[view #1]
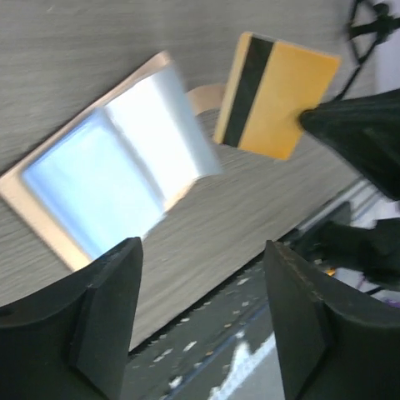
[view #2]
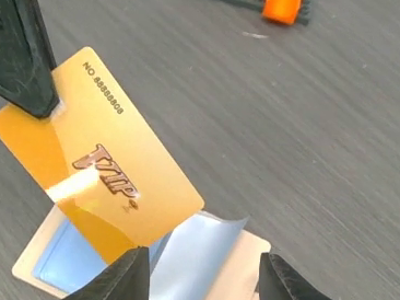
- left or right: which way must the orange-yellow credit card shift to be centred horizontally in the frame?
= right
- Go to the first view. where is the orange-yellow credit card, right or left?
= right
